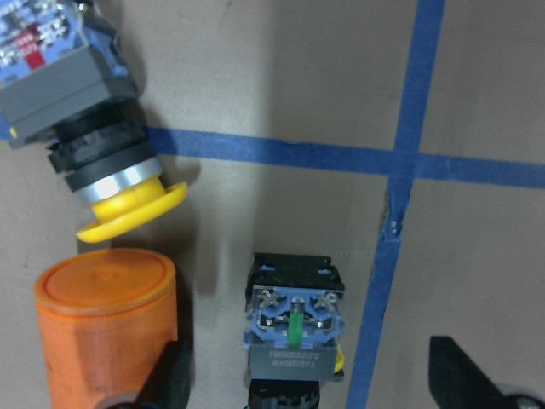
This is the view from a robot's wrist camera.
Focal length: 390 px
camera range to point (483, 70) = 14.6 cm
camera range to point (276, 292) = 13.9 cm
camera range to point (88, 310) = 12.5 cm
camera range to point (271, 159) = 15.2 cm
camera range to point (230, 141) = 14.9 cm
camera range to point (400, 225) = 16.3 cm
